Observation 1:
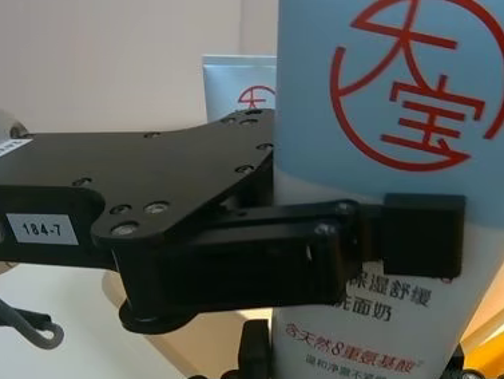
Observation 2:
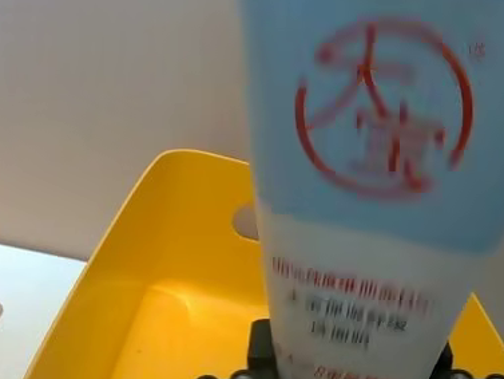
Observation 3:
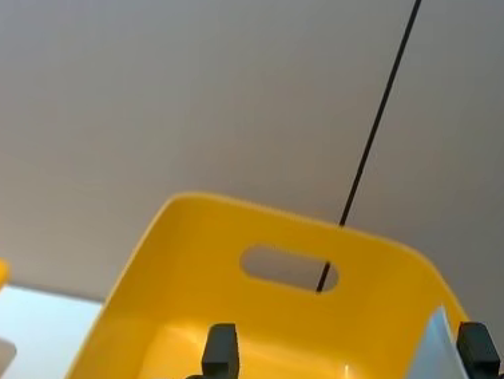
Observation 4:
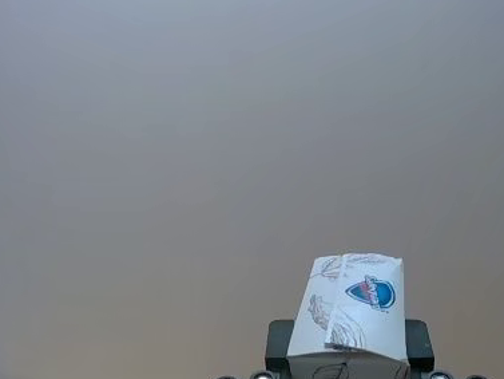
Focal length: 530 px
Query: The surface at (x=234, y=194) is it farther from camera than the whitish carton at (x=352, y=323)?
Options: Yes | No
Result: Yes
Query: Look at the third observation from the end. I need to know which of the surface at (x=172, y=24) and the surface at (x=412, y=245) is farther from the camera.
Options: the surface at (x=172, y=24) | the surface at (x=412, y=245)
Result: the surface at (x=172, y=24)
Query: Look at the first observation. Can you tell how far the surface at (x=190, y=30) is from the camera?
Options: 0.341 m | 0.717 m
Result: 0.717 m
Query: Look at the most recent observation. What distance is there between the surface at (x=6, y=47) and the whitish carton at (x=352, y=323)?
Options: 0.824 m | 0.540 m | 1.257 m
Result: 0.540 m
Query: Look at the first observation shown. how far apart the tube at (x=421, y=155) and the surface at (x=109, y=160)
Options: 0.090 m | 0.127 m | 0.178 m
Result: 0.090 m
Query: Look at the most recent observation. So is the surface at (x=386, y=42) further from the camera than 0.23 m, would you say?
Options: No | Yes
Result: Yes
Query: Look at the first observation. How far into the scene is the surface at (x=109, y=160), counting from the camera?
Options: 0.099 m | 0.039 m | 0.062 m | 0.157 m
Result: 0.157 m
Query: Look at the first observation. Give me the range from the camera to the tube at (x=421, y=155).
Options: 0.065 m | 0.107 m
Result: 0.107 m
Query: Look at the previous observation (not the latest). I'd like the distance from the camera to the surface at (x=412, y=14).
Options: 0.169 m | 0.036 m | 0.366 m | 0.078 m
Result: 0.366 m
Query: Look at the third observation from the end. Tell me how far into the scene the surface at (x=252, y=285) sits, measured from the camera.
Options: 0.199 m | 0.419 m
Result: 0.419 m
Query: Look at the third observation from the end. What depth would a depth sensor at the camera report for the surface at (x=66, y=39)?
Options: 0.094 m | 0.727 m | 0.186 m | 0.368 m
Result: 0.368 m
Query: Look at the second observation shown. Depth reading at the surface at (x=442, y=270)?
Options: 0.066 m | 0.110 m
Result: 0.110 m
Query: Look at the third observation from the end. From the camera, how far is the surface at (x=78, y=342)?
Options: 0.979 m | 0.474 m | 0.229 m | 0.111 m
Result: 0.229 m
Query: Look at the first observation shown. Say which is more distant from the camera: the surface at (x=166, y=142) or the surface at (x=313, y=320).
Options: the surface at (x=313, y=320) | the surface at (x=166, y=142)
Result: the surface at (x=166, y=142)
